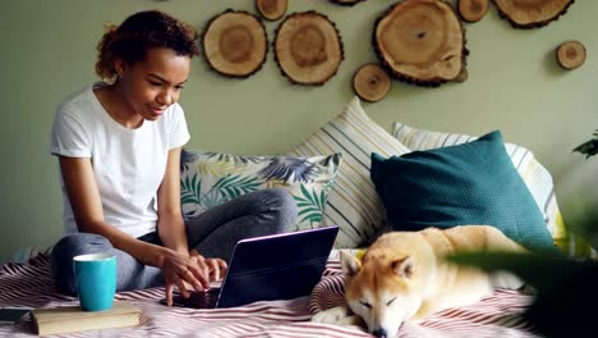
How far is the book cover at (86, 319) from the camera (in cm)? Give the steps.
Endpoints: (32, 322), (142, 312)
True size ~ 19.7 cm
Apparent size = sqrt((142 - 32)**2 + (322 - 312)**2) = 110 px
Focal length ~ 720 px
Distance = focal length * true size / apparent size = 720 * 19.7 / 110 = 128.9 cm
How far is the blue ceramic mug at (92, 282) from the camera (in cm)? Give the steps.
Endpoints: (95, 253), (95, 311)
True size ~ 10.4 cm
Apparent size = 311 - 253 = 58 px
Distance = focal length * true size / apparent size = 720 * 10.4 / 58 = 129.1 cm
